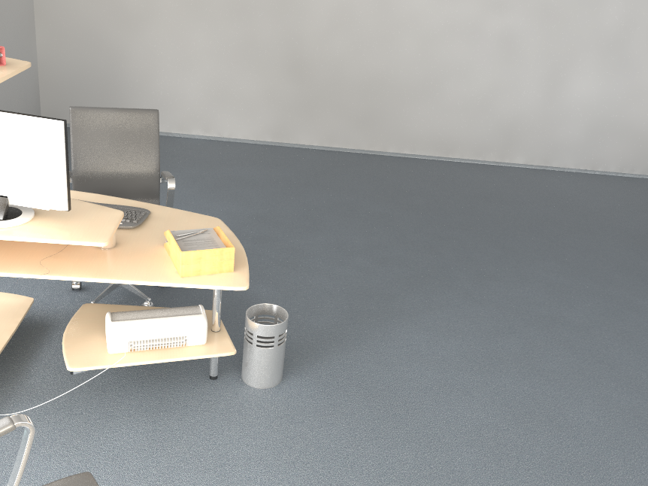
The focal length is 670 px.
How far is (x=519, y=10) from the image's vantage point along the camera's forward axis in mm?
6762

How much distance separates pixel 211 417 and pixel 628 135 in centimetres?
617

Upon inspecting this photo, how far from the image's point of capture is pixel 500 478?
2.92 m

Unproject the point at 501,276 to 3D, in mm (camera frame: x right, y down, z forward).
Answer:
(1280, 242, 4791)

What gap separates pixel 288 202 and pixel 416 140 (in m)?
2.22

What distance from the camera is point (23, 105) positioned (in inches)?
252

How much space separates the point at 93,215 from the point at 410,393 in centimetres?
177

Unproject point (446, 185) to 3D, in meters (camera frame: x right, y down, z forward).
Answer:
(1.21, -0.57, 6.56)

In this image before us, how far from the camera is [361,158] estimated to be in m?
7.08

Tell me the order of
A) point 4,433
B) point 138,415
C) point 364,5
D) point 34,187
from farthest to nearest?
point 364,5 → point 138,415 → point 34,187 → point 4,433

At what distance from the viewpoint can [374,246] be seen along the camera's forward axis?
5.04 m

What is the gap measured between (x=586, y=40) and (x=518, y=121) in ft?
3.50

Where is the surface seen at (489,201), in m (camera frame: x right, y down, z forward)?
(1.57, -0.39, 6.27)

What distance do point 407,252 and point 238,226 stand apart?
51.3 inches

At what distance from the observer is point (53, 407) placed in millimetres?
3041

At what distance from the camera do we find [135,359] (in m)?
2.96

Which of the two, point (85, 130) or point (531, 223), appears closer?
point (85, 130)

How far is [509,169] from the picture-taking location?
7.31m

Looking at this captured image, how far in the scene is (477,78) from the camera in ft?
23.0

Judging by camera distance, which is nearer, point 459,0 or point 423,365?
point 423,365

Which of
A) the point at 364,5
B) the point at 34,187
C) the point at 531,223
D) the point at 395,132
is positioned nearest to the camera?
the point at 34,187

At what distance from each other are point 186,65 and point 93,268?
4497 millimetres

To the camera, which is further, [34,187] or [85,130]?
[85,130]
